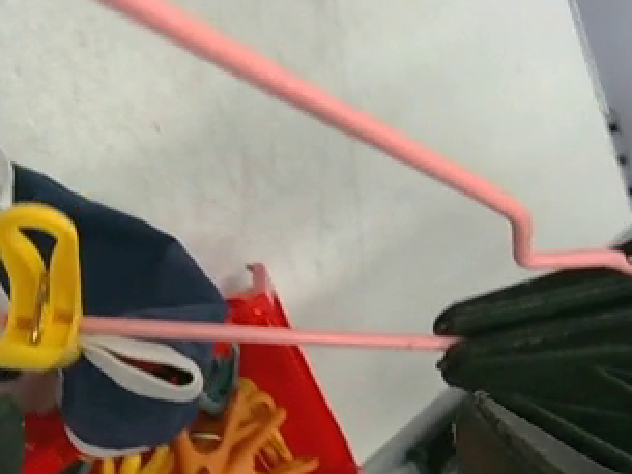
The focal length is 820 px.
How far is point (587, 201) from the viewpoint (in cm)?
65.9

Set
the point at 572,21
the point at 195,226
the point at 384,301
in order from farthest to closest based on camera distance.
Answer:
1. the point at 572,21
2. the point at 384,301
3. the point at 195,226

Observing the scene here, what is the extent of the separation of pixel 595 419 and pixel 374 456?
0.859 ft

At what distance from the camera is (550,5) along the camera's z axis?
0.654m

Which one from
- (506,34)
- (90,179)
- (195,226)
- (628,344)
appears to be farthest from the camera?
(506,34)

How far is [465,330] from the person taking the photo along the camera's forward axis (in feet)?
0.724

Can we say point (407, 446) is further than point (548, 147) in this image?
No

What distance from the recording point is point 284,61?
46.7 centimetres

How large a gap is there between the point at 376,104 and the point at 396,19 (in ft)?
0.204

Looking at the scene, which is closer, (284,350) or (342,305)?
(284,350)

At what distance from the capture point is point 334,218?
478mm

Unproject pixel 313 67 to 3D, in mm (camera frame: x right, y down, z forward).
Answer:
(-2, -97, 481)

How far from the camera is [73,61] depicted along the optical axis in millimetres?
380

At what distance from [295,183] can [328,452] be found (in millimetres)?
151

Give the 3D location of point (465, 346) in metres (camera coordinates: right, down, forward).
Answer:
(0.039, 0.029, 0.215)

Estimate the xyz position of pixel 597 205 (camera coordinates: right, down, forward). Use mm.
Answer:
(224, -24, 668)

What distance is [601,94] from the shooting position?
2.405ft

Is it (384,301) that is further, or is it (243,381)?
(384,301)

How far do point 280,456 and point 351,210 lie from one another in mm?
158

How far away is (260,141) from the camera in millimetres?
448

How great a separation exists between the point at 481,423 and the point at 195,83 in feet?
1.055

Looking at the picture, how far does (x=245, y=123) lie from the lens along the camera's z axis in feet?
1.453

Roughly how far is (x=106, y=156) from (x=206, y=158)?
5.6 cm
